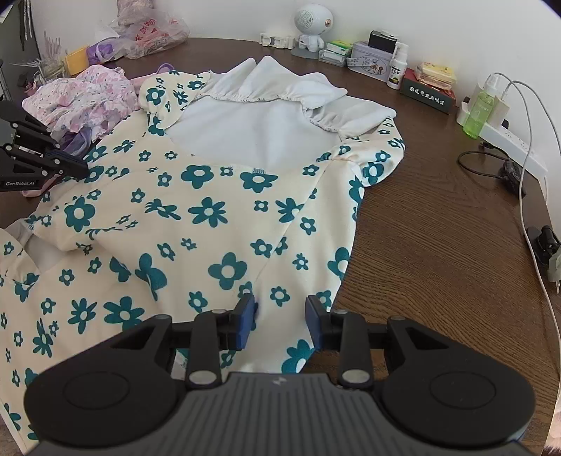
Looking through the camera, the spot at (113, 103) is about 11 in away.
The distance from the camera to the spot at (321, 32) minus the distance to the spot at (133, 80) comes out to 3 in.
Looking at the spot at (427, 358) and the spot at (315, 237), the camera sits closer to the spot at (427, 358).
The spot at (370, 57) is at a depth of 16 in.
